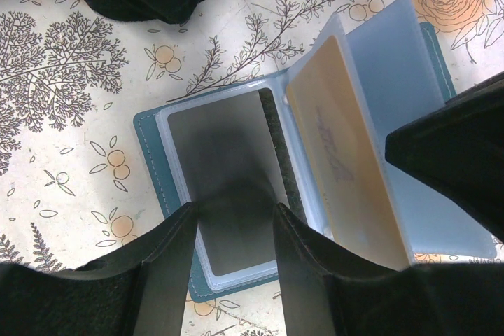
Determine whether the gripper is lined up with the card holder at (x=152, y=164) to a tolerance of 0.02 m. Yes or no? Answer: No.
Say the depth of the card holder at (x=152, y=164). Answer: 0.16 m.
